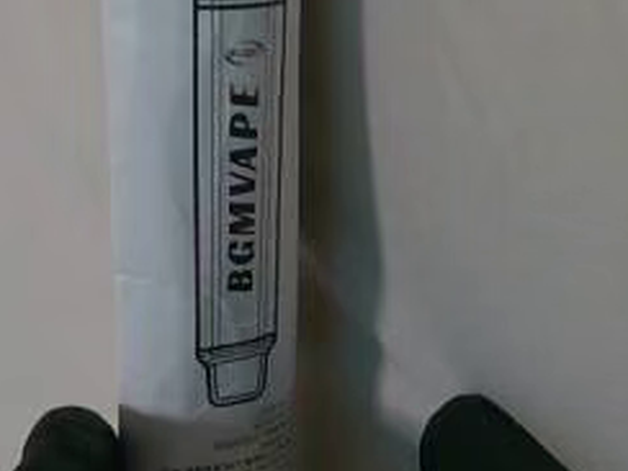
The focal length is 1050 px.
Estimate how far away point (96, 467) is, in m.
0.094
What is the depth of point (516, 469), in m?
0.081
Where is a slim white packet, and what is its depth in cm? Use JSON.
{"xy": [209, 227], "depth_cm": 9.8}
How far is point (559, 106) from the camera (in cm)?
8.2
